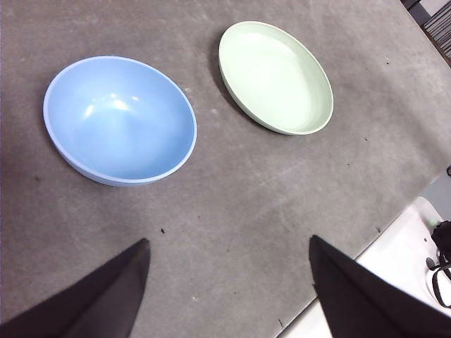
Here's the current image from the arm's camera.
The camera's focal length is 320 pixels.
Question: Distance-wise, which is closer to the fingertips: the blue bowl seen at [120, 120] or the green plate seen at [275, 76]? Answer in a sentence.
Answer: The blue bowl — that one's closer.

